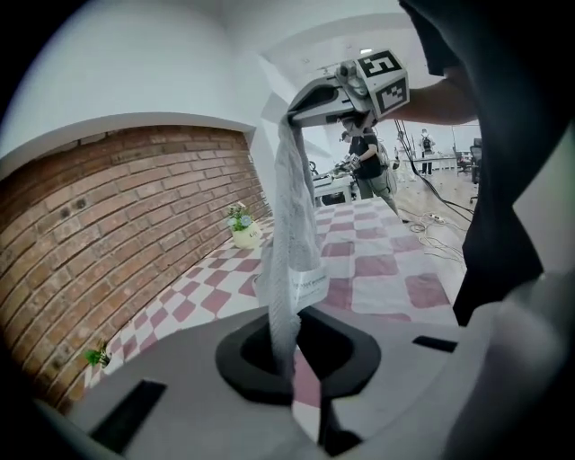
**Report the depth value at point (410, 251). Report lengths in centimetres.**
23.9 centimetres

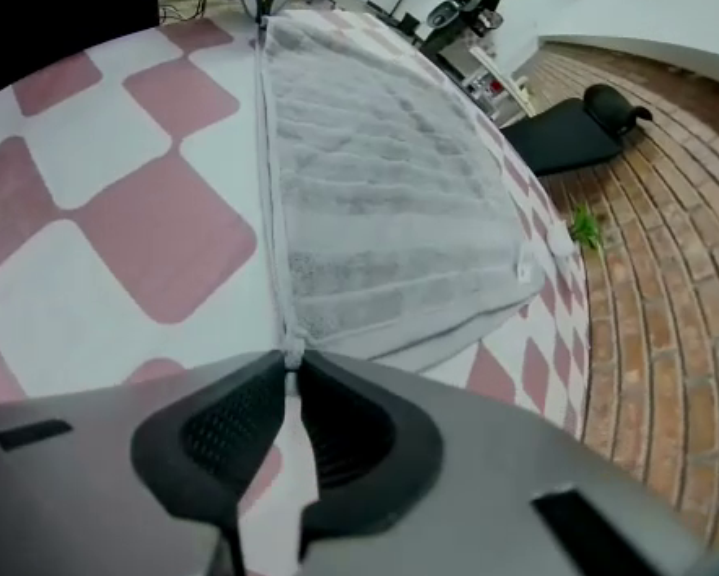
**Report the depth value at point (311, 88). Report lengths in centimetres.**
17.3 centimetres

